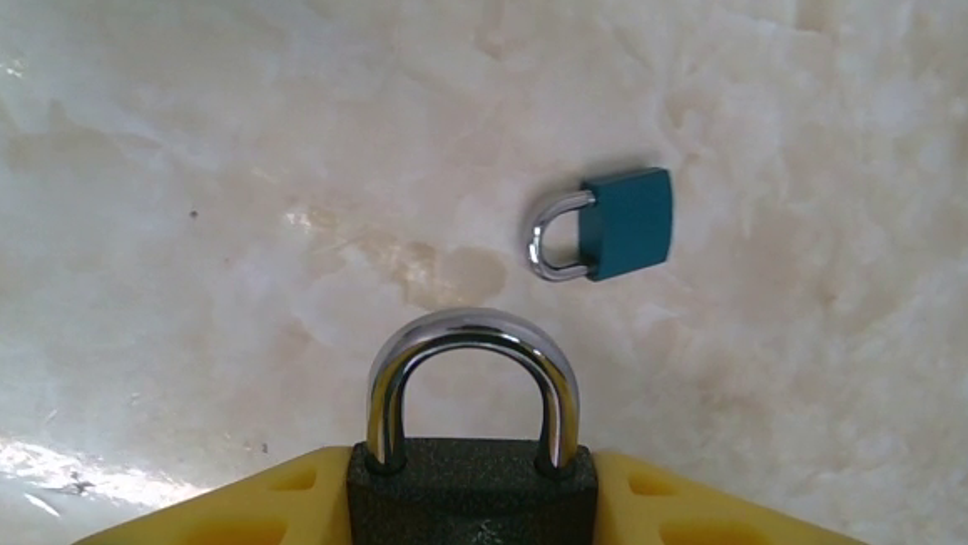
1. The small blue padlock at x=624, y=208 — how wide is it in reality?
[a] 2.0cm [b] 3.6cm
[b] 3.6cm
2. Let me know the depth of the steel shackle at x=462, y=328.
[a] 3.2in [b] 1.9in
[a] 3.2in
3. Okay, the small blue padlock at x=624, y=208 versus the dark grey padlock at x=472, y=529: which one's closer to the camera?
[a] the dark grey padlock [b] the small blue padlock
[a] the dark grey padlock
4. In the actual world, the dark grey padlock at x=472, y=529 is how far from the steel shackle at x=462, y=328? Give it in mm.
26mm
